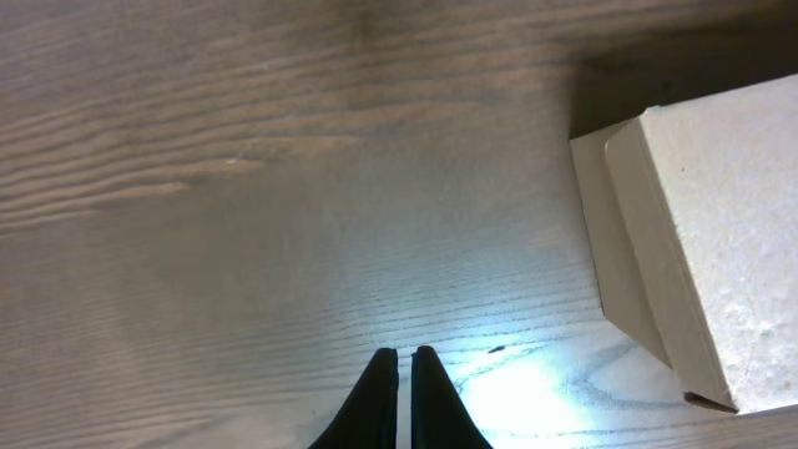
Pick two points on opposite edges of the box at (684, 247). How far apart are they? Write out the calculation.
True size ≈ 14.1 cm
Endpoints: (684, 102), (684, 387)
Size in the image = 387 - 102 = 285 px
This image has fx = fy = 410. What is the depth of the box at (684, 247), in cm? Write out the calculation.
Distance from the camera = focal length × true size / size in the image = 410 × 14.1 / 285 = 20.3 cm
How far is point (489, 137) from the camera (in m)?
0.290
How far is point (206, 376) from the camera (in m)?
0.320
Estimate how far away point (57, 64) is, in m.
0.300
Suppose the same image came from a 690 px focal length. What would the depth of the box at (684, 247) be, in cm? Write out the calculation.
Distance from the camera = focal length × true size / size in the image = 690 × 14.1 / 285 = 34.1 cm
